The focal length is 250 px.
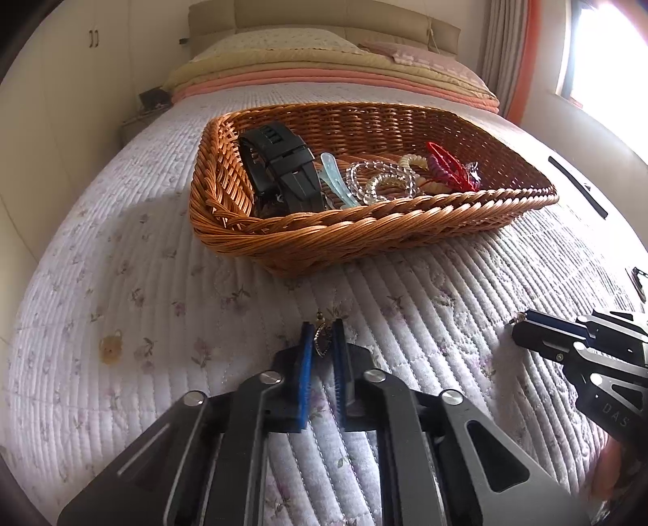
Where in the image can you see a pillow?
[290,42]

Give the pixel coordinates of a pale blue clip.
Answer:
(333, 180)

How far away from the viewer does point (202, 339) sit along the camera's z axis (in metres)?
0.118

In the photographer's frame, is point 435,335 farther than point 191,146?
No

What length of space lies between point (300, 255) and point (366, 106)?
0.665 feet

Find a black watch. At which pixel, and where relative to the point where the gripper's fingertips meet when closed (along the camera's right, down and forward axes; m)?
(279, 166), offset (-0.022, -0.085, -0.014)

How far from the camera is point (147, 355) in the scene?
0.350 feet

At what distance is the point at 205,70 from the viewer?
67.5 cm

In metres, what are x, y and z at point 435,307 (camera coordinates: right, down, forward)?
(0.068, 0.024, 0.140)

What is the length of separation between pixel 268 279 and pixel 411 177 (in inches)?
5.22

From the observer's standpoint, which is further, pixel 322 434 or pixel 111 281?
pixel 111 281

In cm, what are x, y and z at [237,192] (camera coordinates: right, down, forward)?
(-5.5, -4.8, 14.8)

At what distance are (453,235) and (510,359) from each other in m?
0.103

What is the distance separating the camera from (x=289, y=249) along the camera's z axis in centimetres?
8.9

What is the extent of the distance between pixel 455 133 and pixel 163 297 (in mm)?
338

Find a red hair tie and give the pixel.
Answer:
(447, 166)

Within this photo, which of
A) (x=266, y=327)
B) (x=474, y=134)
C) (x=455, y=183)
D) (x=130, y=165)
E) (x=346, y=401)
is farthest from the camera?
(x=130, y=165)

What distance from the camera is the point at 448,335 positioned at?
128 millimetres

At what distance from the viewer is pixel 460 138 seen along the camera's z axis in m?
0.239

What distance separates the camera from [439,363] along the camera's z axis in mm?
117

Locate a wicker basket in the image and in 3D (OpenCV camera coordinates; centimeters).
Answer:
(364, 234), at (1.6, -1.3, 9.5)

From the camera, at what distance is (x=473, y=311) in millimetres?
138
